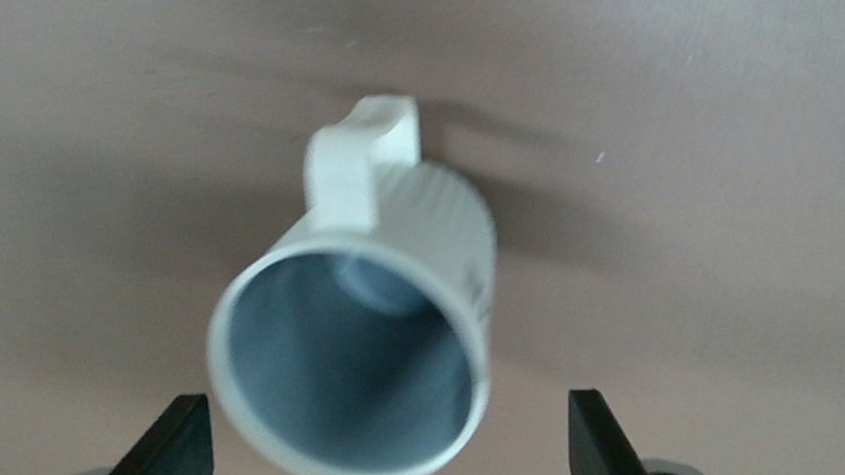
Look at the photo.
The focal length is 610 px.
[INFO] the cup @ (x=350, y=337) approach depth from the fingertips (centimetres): 8.2
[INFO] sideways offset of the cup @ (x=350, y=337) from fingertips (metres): 0.022 to the left
